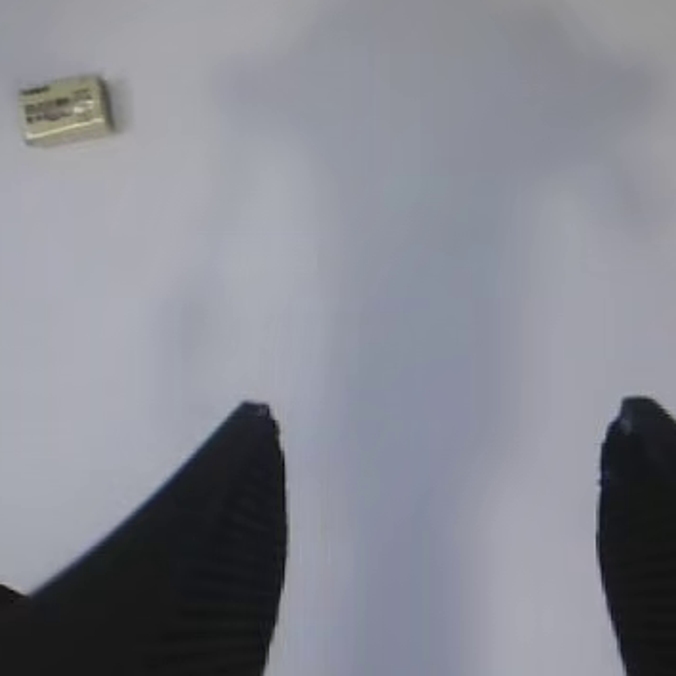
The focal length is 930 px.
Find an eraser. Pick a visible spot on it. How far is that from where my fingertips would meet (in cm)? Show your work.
Where the fingertips would meet: at (435, 427), depth ≈ 12.1 cm
Eraser: at (67, 107), depth ≈ 36.9 cm
Forward = object depth - fingertip depth = 36.9 - 12.1 = 24.8 cm
Right of the fingertips ≈ -14.6 cm
Down from the fingertips ≈ -7.4 cm
Total distance = sqrt(forward^2 + right^2 + down^2) = sqrt(24.8^2 + (-14.6)^2 + (-7.4)^2) = 29.7 cm
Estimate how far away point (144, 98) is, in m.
0.380
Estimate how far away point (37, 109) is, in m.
0.369
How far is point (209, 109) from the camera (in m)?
0.378
